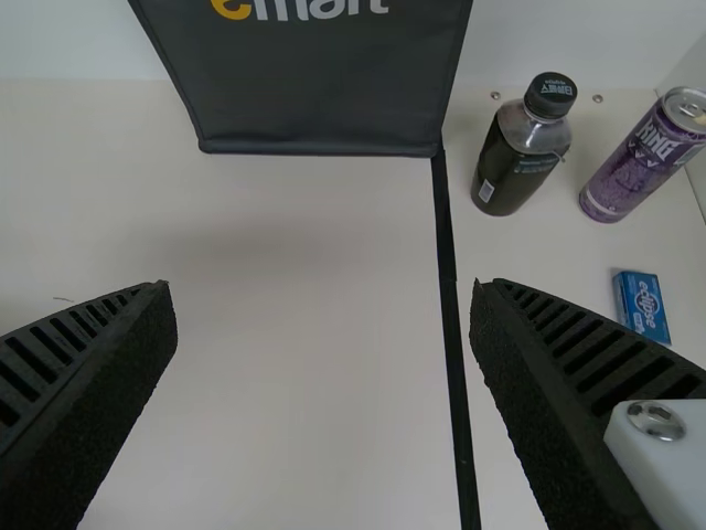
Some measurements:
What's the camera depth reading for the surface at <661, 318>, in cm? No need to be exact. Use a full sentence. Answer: The surface at <661, 318> sits 44 centimeters from the camera.
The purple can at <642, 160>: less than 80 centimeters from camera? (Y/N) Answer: Y.
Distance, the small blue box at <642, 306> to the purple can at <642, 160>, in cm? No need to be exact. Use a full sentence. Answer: The segment joining the small blue box at <642, 306> and the purple can at <642, 160> has a length of 15 centimeters.
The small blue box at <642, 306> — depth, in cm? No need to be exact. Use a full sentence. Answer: The small blue box at <642, 306> is at a depth of 44 centimeters.
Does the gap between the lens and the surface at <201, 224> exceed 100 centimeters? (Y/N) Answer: N.
